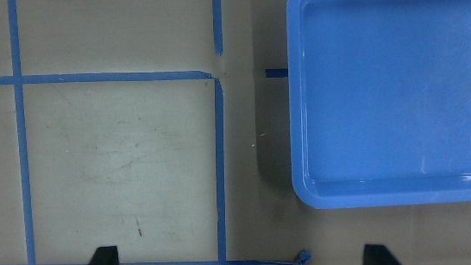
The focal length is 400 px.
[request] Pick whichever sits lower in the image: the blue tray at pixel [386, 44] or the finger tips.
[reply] In the image, the finger tips appear lower than the blue tray at pixel [386, 44].
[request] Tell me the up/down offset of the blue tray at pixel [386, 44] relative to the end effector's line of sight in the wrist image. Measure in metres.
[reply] You need 0.097 m up.
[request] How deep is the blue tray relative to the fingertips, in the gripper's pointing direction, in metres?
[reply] I'd say 0.320 m.
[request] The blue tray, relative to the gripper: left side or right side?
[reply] Right.
